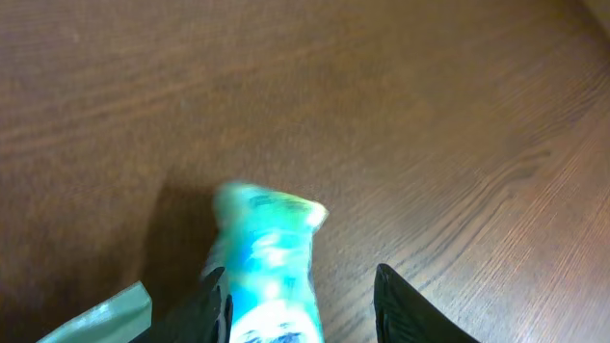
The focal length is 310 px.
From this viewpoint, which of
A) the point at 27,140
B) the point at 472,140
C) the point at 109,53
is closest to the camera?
the point at 27,140

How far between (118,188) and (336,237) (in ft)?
0.398

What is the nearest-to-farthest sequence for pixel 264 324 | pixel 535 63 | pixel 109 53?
1. pixel 264 324
2. pixel 109 53
3. pixel 535 63

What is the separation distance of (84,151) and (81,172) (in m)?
0.011

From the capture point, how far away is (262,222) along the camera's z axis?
137 mm

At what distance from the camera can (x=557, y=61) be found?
40.5 centimetres

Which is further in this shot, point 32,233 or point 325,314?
point 325,314

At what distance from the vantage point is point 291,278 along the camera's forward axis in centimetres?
12.9

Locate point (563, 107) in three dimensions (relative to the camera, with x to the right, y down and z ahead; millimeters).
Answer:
(305, -75, 366)

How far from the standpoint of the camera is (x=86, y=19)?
0.575 feet

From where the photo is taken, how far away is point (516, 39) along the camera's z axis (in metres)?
0.379

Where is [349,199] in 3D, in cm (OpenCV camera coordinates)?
(2.9, 1.8, 20.3)

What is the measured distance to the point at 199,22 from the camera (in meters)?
0.205

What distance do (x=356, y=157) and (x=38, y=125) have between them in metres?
0.178

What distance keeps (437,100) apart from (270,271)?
0.729ft

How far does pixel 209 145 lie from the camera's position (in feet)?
0.586

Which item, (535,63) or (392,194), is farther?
(535,63)

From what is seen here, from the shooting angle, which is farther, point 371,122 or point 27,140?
point 371,122

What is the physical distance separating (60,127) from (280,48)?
143 mm

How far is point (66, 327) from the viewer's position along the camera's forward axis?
0.327 feet

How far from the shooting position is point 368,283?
0.187 m

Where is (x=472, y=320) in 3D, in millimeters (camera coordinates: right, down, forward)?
(112, 100, 208)

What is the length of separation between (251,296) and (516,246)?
23.2 cm
